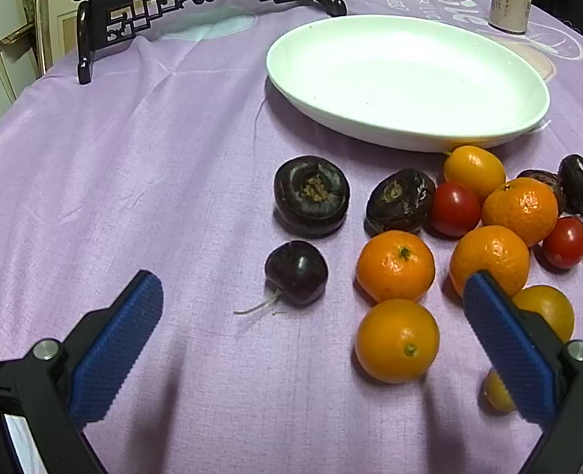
**Question:** Which is nearer to the camera, would you say: the point at <96, 359> or the point at <179, 151>? Tell me briefly.
**Answer:** The point at <96, 359>, it seems.

**Question:** Verify: the point at <97, 281> has smaller depth from the camera than the point at <96, 83>.
**Answer:** yes

**Question:** Estimate depth: the point at <497, 109>. Measure in mm. Tell me briefly.
**Answer:** Close to 275 mm.

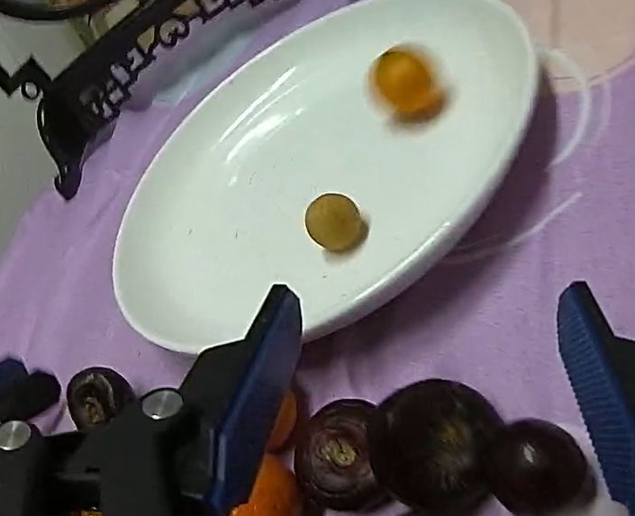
**Question:** Which is nearer to the camera, would you say: the point at <70, 267> or the point at <377, 441>? Tell me briefly.
**Answer:** The point at <377, 441>, it seems.

**Question:** Verify: the point at <136, 338> has smaller depth from the camera than the point at <303, 20>.
**Answer:** yes

**Question:** Estimate depth: the point at <571, 45>. Measure in mm. Tell me briefly.
**Answer:** Close to 249 mm.

